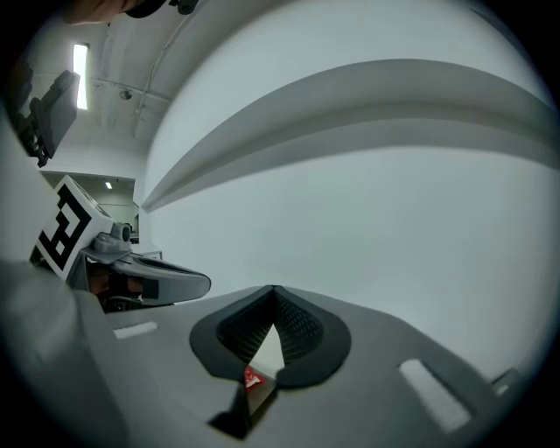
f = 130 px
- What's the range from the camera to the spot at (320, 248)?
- Approx. 0.390 metres.
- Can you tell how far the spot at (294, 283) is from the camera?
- Approx. 0.430 metres.
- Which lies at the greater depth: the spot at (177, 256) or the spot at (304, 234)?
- The spot at (177, 256).
